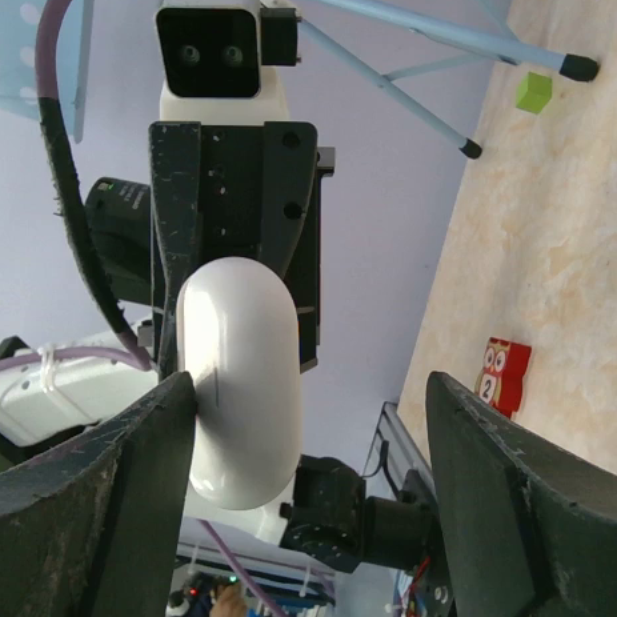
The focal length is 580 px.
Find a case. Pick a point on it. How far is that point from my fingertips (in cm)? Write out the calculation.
Where the fingertips would meet: pixel (314, 383), depth ≈ 14.9 cm
Case: pixel (240, 380), depth ≈ 13.9 cm
Forward = object depth − fingertip depth = 13.9 − 14.9 = -1.0 cm
Right of the fingertips ≈ -1.7 cm
Down from the fingertips ≈ -0.2 cm
Distance = √(forward² + right² + down²) = √((-1.0)² + (-1.7)² + (-0.2)²) = 2.0 cm
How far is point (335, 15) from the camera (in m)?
0.760
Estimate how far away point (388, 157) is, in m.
0.797
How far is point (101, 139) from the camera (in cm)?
75.5
